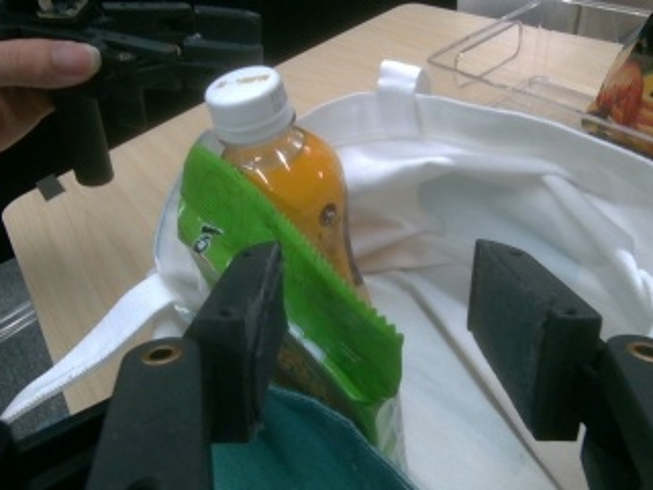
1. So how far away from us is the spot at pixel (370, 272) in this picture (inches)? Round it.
12 inches
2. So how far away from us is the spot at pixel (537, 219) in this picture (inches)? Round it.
10 inches
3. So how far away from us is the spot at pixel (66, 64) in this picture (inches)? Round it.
8 inches
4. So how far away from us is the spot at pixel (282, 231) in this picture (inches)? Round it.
5 inches
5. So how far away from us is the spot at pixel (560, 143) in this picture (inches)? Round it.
8 inches
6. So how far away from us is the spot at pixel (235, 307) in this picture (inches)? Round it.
3 inches
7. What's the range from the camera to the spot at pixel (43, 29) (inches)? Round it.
9 inches
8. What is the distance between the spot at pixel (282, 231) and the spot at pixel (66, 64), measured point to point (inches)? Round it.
6 inches
